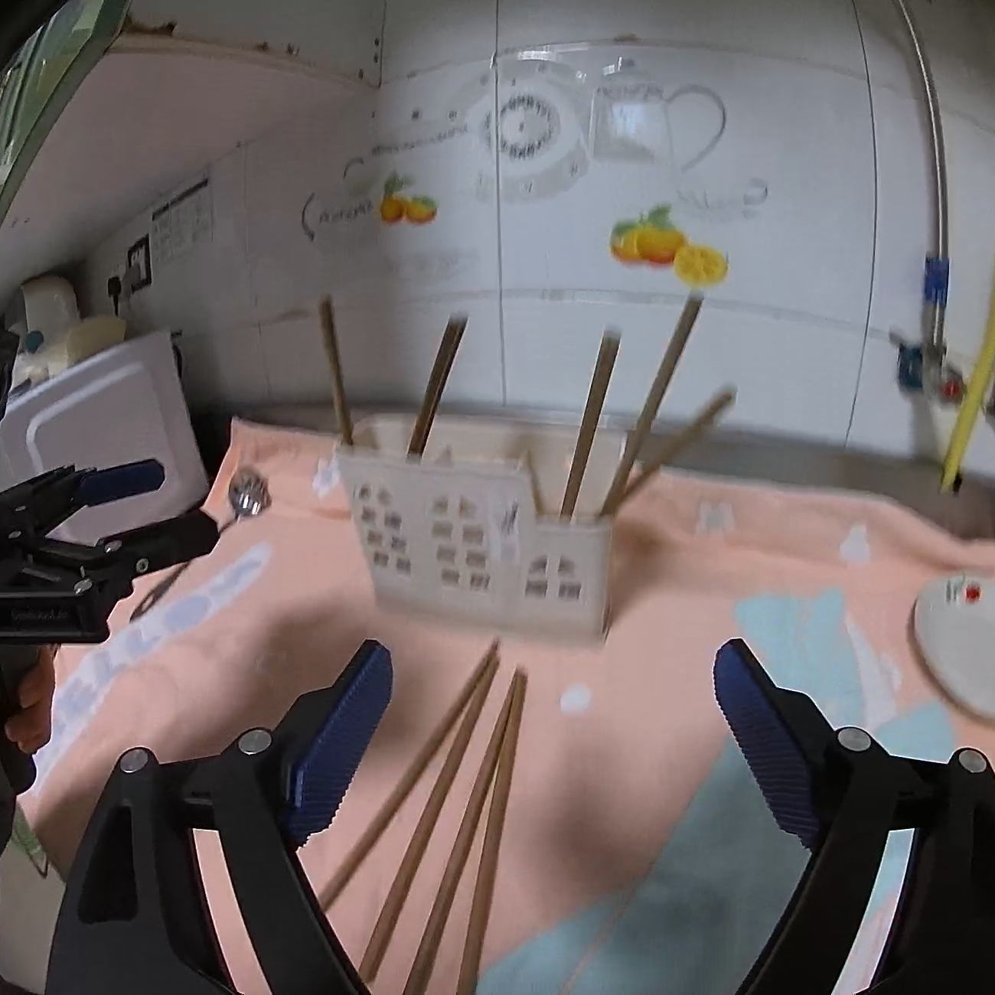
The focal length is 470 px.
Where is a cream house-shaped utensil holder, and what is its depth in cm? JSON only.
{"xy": [459, 540], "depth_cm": 30.4}
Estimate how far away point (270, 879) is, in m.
0.04
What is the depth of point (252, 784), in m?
0.06
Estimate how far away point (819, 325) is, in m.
0.33
